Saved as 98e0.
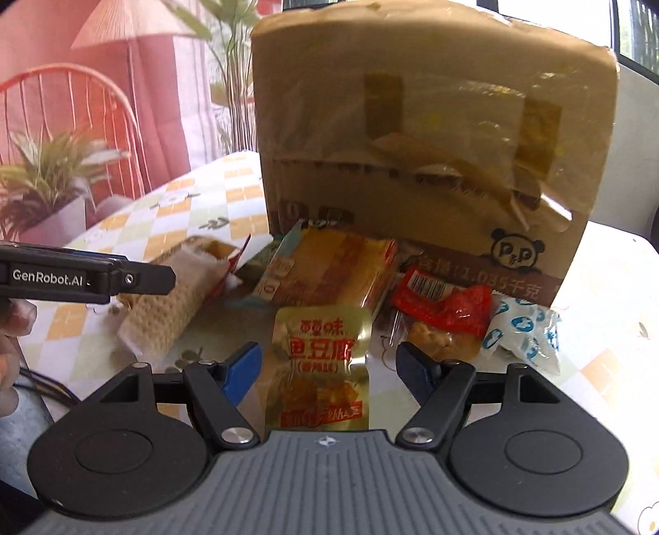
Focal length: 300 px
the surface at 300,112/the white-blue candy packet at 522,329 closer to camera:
white-blue candy packet at 522,329
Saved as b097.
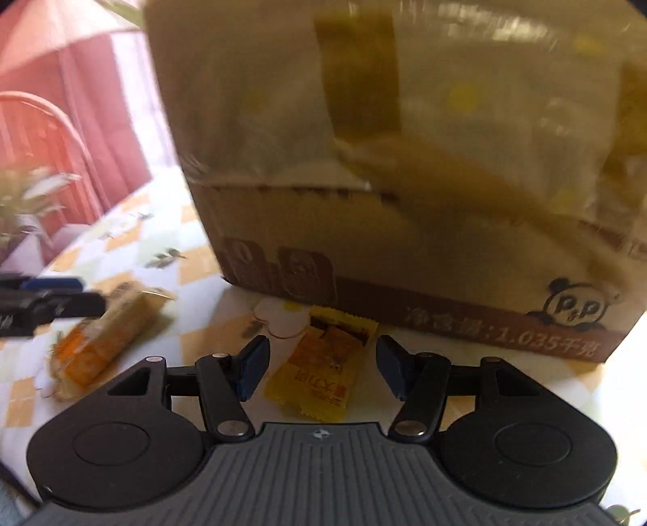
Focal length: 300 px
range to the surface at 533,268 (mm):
115
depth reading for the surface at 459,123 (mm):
91
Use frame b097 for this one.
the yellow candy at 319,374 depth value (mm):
162
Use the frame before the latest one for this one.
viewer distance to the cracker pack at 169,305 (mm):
206
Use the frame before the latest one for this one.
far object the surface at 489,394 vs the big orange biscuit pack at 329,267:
big orange biscuit pack at 329,267
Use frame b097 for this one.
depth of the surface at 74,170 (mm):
351
